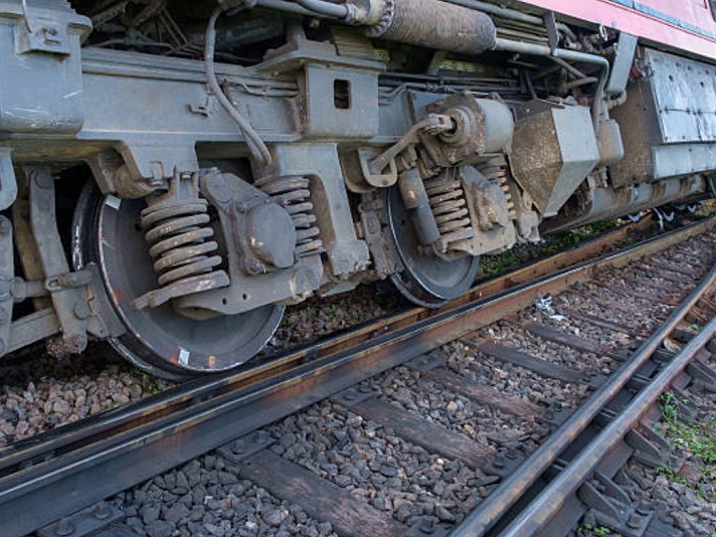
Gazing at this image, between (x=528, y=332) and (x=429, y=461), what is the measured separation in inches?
83.0

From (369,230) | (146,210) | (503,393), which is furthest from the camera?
(369,230)

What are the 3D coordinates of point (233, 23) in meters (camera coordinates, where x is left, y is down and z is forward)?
(0.68, -1.33, 3.70)

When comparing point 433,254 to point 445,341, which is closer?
point 445,341

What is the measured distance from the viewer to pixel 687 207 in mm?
11390

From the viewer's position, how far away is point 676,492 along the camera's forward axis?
3091mm

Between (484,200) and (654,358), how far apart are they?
1534 millimetres

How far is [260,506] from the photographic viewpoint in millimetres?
2589

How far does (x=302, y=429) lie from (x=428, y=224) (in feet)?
6.46

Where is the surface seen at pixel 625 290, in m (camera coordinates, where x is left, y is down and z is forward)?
(-2.45, 0.20, 6.31)

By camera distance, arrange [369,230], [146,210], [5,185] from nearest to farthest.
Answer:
[5,185]
[146,210]
[369,230]

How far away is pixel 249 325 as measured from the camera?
152 inches

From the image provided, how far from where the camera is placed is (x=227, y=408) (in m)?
3.09

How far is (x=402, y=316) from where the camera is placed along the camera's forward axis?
15.5 feet

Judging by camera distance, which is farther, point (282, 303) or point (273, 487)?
point (282, 303)

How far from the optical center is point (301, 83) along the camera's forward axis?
3.62 metres

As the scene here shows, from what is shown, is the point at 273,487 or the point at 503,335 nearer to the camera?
the point at 273,487

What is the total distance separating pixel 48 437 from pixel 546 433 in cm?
228

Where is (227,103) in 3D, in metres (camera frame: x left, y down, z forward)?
(0.61, -0.78, 3.21)

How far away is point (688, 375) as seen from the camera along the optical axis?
4406 mm

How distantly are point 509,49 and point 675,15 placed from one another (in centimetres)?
313

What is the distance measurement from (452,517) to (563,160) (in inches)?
129

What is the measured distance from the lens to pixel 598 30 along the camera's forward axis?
19.0 ft
